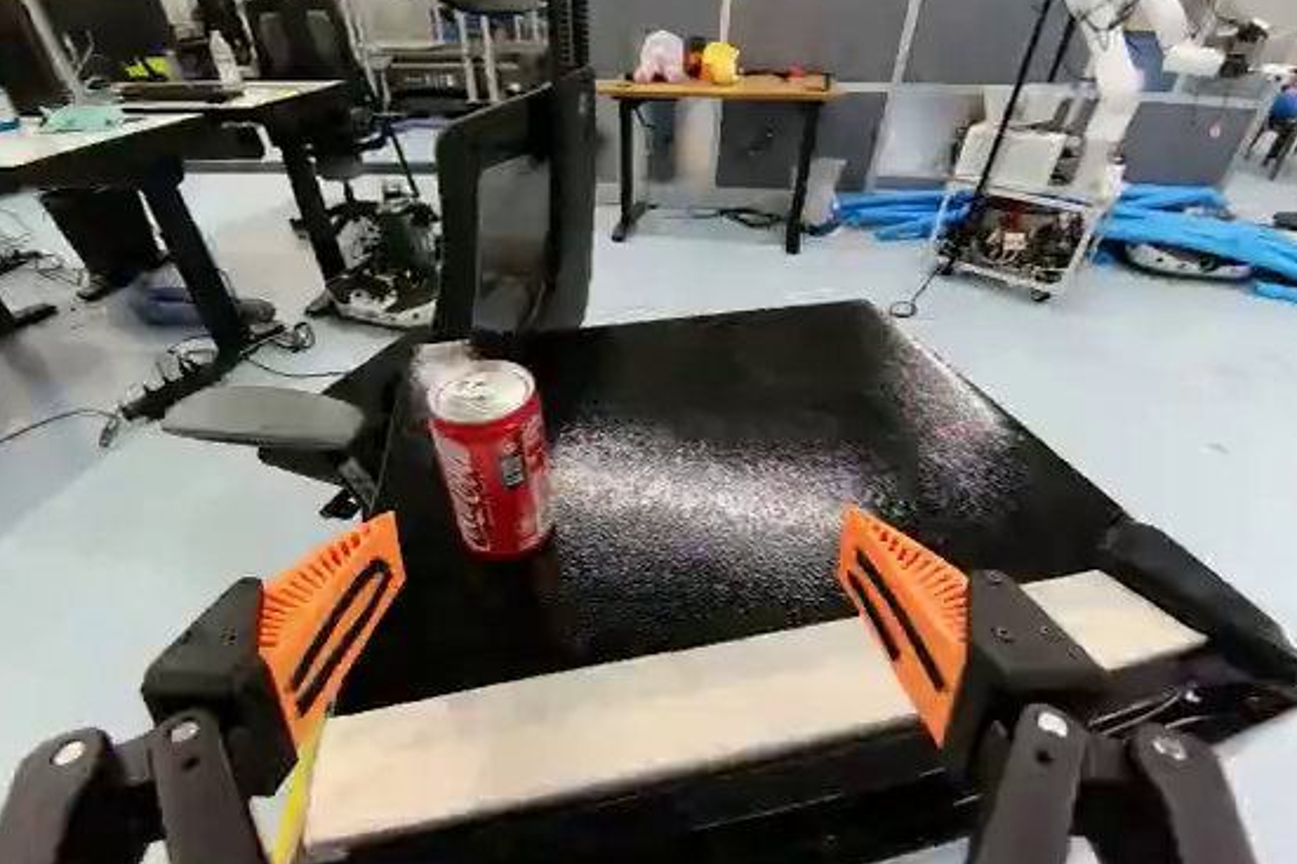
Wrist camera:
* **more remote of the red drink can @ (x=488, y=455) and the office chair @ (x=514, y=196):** The office chair
